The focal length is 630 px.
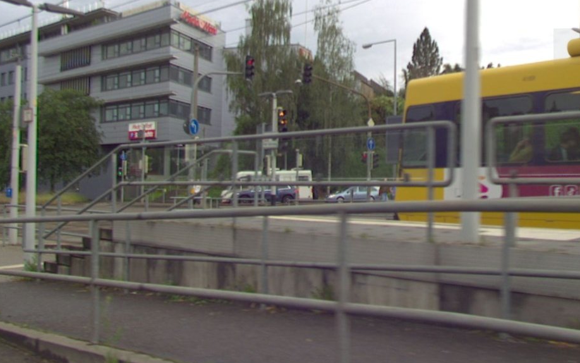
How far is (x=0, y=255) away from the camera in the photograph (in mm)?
13079

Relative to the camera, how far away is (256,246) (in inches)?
239

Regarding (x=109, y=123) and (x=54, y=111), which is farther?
(x=109, y=123)

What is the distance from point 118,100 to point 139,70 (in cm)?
483

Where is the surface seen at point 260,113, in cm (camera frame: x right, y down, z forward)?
(-250, -588, 5620)

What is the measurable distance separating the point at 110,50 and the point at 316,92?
31.9 meters

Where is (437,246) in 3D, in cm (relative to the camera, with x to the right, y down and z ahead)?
(108, 46, 453)

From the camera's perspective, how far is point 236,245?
6.28 meters

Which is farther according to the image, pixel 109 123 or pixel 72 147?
pixel 109 123

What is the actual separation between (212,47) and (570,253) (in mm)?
72048

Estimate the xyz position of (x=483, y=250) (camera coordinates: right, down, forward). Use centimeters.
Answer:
(134, 46, 425)

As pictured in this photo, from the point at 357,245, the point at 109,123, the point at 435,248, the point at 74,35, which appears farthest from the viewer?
the point at 74,35

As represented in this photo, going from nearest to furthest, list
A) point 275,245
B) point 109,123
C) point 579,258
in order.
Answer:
point 579,258 < point 275,245 < point 109,123

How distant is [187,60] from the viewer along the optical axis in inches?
2691

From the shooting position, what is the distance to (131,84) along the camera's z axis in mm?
70325

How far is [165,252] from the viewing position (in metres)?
7.25

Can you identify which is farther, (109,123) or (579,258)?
(109,123)

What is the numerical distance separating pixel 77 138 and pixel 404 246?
193 feet

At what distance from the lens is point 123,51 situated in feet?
251

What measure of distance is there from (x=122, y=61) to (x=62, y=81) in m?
12.0

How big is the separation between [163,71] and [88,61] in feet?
50.6

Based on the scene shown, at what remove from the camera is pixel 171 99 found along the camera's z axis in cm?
6554

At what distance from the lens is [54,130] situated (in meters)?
58.1
